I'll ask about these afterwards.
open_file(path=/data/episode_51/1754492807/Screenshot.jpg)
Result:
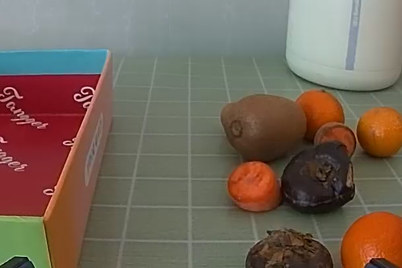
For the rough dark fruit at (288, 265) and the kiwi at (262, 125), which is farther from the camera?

kiwi

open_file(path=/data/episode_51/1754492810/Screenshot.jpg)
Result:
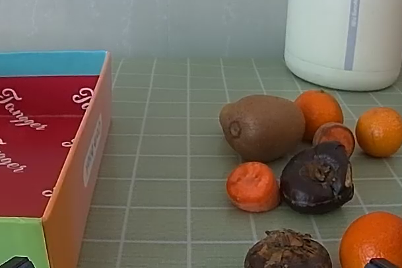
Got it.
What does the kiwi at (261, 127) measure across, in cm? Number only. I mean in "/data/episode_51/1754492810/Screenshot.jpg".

5.9

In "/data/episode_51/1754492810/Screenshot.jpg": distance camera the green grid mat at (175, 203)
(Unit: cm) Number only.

30.7

